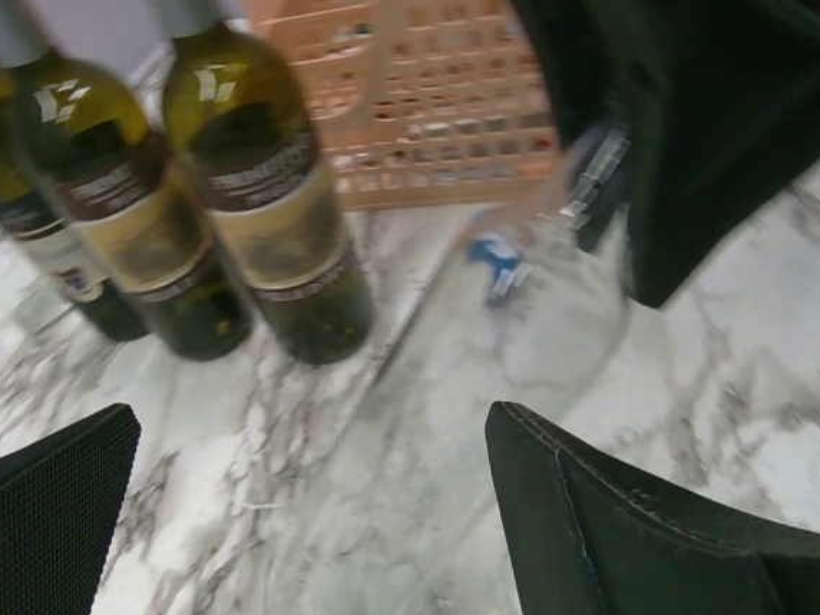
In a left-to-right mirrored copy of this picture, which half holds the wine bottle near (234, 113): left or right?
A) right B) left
A
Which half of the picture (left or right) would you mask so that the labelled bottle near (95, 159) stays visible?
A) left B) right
B
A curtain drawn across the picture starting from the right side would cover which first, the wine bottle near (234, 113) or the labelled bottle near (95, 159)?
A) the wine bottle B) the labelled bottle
A
